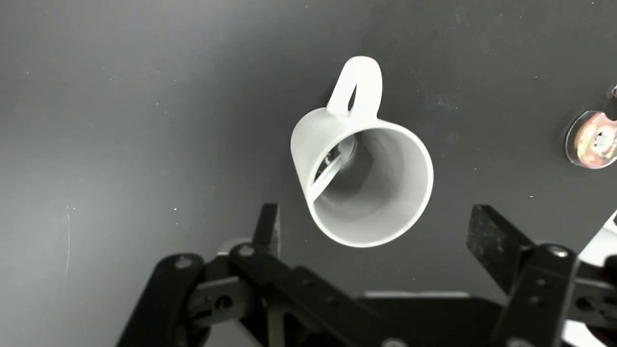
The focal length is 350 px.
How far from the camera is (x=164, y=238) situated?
1.135 ft

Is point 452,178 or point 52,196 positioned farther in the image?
point 452,178

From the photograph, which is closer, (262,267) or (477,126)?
(262,267)

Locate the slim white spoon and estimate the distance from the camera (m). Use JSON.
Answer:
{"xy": [328, 178], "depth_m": 0.246}

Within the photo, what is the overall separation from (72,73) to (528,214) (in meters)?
0.49

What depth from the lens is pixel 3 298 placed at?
0.33 meters

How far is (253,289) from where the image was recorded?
0.10m

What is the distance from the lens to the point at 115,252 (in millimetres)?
340

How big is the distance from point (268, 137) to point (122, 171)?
134mm

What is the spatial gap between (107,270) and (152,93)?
0.589 feet

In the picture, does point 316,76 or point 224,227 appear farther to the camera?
point 224,227

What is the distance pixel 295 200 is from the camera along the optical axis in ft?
1.18

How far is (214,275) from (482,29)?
1.145ft

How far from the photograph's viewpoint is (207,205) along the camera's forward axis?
34.4cm

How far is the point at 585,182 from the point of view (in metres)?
0.43

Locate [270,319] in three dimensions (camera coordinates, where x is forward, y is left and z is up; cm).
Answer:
(9.8, 1.1, -4.0)

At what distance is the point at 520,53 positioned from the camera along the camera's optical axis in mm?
359

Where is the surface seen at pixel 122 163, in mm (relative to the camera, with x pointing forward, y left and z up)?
(315, 167, 11)
